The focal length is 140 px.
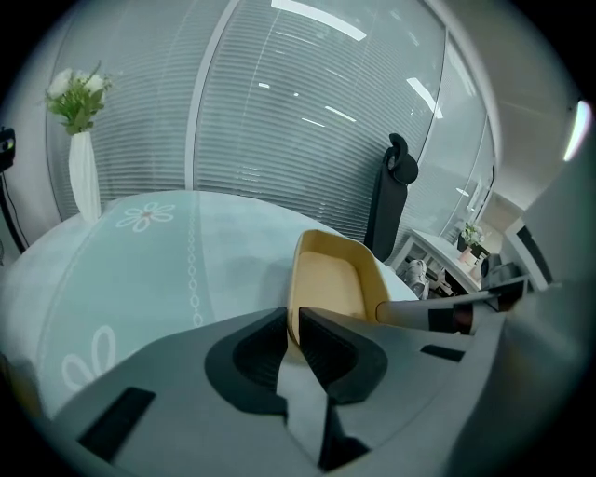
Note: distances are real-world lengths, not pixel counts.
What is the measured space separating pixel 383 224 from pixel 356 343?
561 millimetres

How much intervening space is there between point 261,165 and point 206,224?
0.33 m

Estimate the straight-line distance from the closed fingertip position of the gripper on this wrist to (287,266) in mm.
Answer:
147

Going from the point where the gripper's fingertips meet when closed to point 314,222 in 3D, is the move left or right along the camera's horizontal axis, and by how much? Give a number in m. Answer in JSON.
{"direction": "right", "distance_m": 0.054}

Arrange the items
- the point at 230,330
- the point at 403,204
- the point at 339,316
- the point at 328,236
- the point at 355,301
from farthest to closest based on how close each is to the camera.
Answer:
the point at 403,204
the point at 328,236
the point at 355,301
the point at 339,316
the point at 230,330

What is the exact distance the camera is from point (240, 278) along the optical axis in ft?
0.67

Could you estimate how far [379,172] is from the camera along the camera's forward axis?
0.39m

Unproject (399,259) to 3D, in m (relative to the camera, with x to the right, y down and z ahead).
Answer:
(0.873, 0.178, 1.029)

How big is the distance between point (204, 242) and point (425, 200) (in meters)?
1.30

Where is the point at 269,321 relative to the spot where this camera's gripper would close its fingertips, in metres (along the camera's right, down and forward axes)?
(-0.025, 0.001, -0.028)

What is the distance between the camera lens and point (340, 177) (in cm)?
59.6

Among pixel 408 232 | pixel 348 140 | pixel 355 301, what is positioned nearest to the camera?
pixel 355 301

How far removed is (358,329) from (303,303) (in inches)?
3.78

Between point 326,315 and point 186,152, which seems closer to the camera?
point 326,315

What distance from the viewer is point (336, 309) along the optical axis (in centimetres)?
16.0

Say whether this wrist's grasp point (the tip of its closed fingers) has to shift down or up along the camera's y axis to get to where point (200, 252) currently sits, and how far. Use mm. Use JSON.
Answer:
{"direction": "up", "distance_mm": 30}

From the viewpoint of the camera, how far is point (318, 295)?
0.17 meters

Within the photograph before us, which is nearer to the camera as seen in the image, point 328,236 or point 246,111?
point 328,236

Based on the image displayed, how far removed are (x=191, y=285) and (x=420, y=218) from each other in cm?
138.5

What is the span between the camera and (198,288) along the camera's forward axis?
0.542 ft

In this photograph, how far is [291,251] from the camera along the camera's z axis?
0.30 metres

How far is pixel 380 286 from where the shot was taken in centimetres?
16.1

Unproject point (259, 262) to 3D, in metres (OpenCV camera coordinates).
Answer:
(-0.066, 0.043, 0.245)

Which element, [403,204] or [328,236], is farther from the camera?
[403,204]

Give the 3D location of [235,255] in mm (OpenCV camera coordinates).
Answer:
(-110, 31, 240)

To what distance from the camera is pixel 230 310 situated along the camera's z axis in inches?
6.13

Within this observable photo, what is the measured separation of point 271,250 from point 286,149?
0.41 metres
